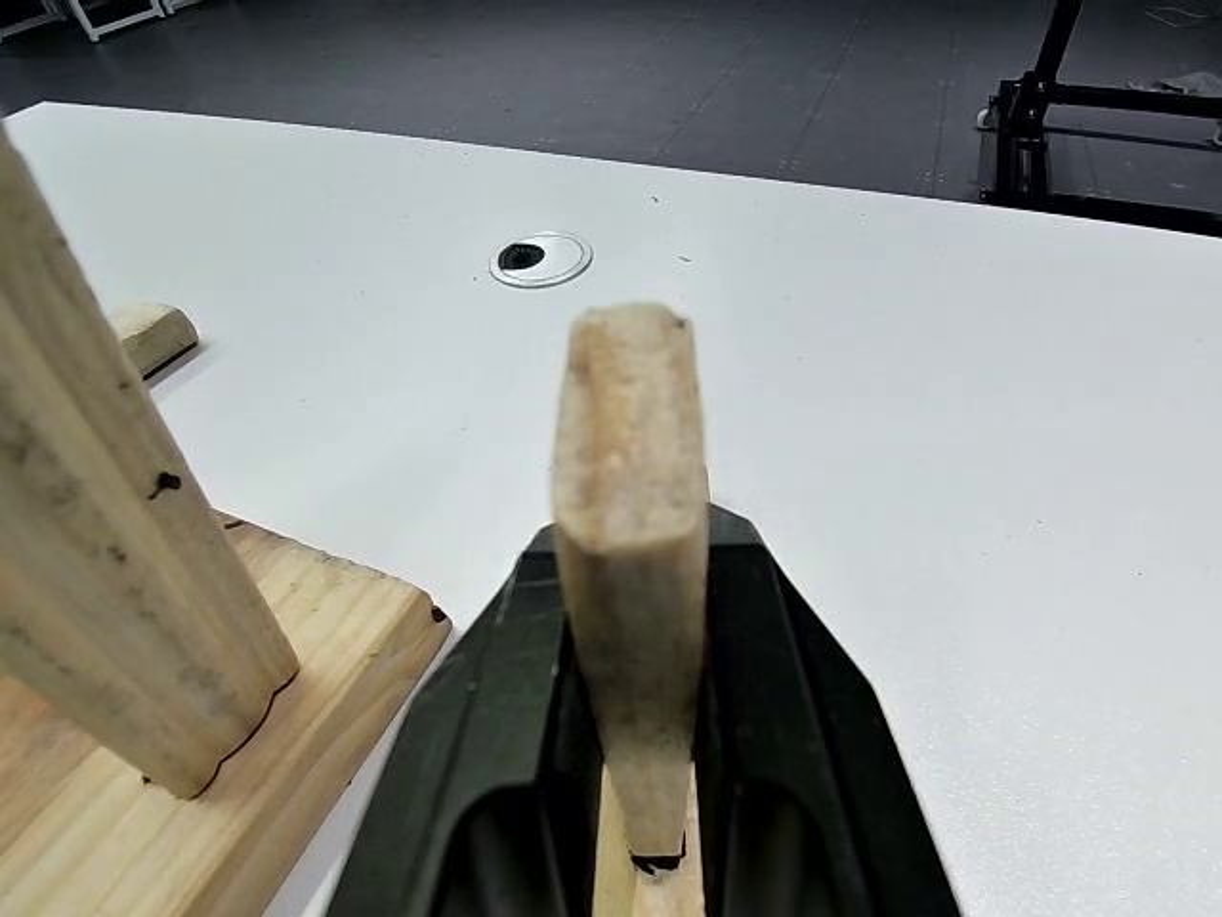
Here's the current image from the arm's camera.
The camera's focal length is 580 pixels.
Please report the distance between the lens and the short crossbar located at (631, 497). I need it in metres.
In this image, the depth of the short crossbar located at (631, 497) is roughly 0.055 metres.

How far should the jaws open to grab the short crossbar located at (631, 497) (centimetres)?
In reality, the short crossbar located at (631, 497) is 1.4 centimetres wide.

